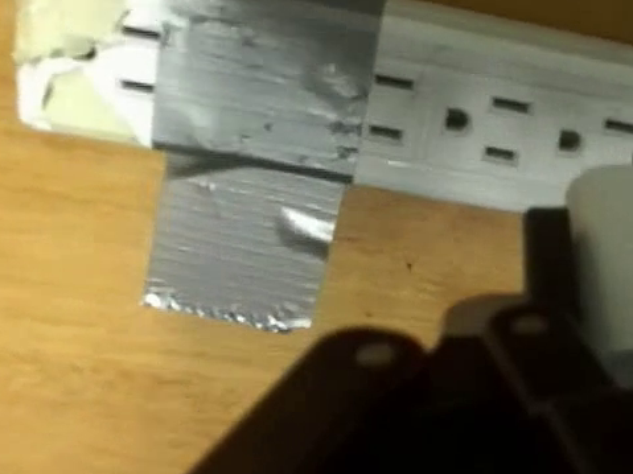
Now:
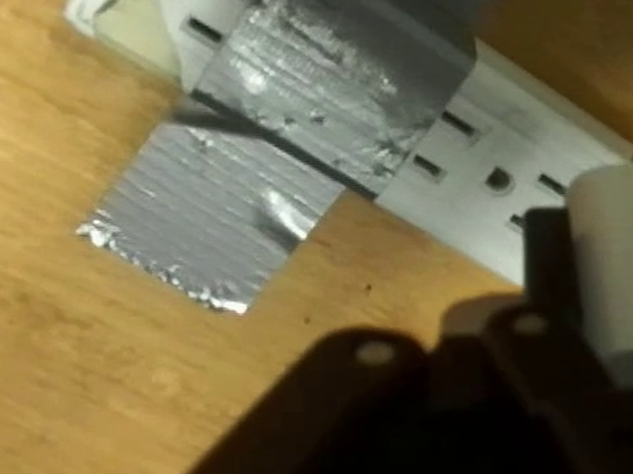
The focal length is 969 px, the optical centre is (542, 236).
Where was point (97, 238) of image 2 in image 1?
[159, 303]
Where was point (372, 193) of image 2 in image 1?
[348, 176]
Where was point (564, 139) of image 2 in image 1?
[499, 57]
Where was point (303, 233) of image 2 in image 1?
[328, 236]
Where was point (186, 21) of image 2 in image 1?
[118, 85]
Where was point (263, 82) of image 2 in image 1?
[206, 112]
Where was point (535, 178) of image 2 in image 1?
[490, 105]
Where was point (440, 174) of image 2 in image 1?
[400, 135]
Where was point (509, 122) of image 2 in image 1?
[438, 62]
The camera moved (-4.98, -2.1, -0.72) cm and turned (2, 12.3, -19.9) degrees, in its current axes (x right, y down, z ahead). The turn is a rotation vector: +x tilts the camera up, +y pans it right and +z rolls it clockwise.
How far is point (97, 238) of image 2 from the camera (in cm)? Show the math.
In image 1: (159, 303)
Lens distortion: small
Without the rotation = (159, 303) rotated by (-2, -12.3, 19.9) degrees = (-111, 157)
Disparity in x = -111 - 97 = -208 px
Pixels from centre = -111 - 542 = -653 px
Depth = (focal length × move right - pixels from centre × move ahead) / disparity = (969 × (-4.98) - (-653) × (-0.72)) / (-208) = (-4825.62 - 470.16) / (-208) = -5295.78 / (-208) = 25.5 cm
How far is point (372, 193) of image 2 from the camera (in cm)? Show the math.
In image 1: (348, 176)
Lens distortion: small
Without the rotation = (348, 176) rotated by (-2, -12.3, 19.9) degrees = (153, 103)
Disparity in x = 153 - 372 = -219 px
Pixels from centre = 153 - 542 = -389 px
Depth = (focal length × move right - pixels from centre × move ahead) / disparity = (969 × (-4.98) - (-389) × (-0.72)) / (-219) = (-4825.62 - 280.08) / (-219) = -5105.7 / (-219) = 23.3 cm
